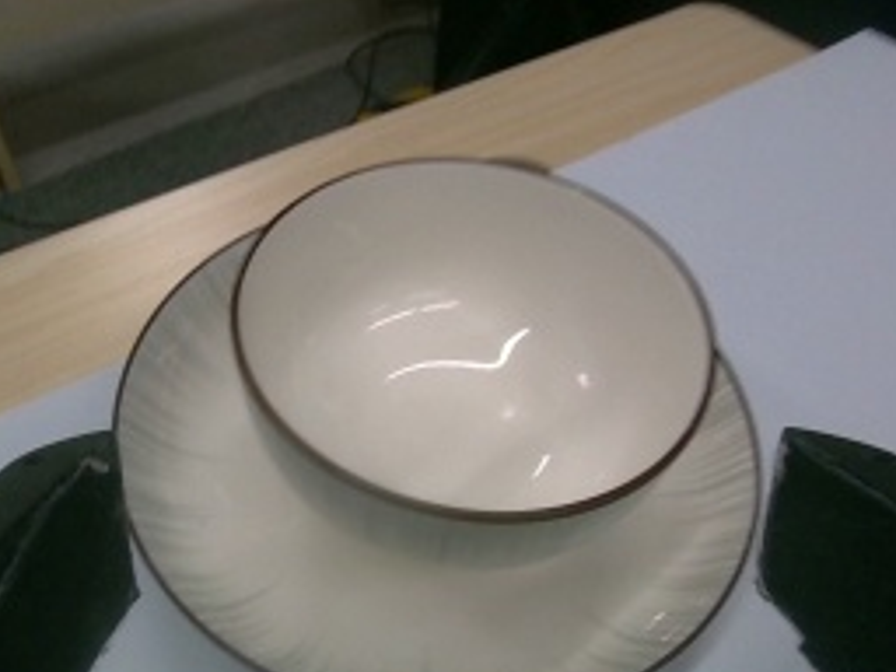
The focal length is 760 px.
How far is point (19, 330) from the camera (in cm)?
29.8
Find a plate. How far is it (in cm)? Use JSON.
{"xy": [435, 617], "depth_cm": 20.3}
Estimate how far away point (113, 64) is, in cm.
138.5
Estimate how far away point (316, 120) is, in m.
1.458
